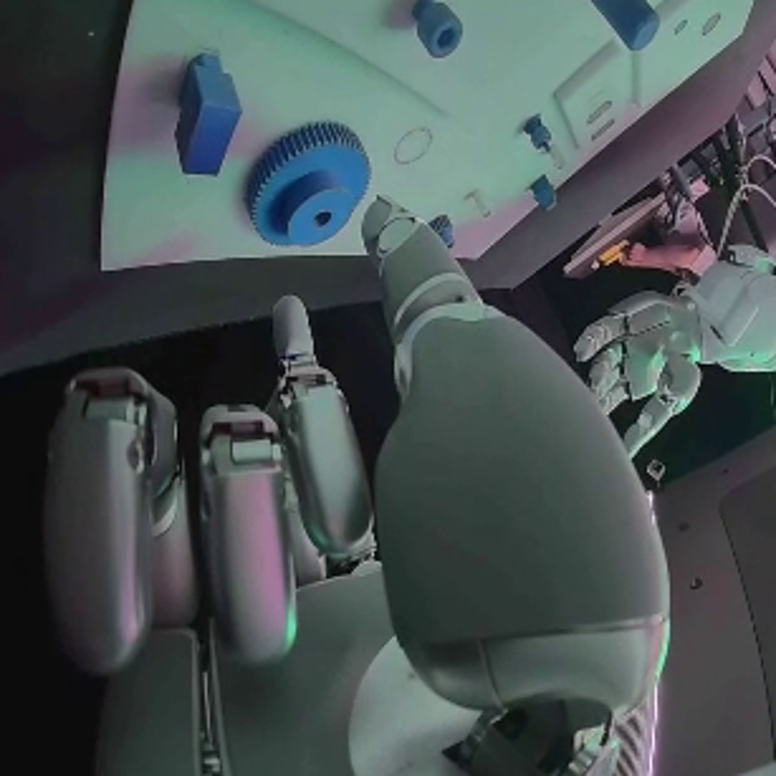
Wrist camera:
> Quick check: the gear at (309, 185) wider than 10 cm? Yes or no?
no
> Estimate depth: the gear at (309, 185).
5 in
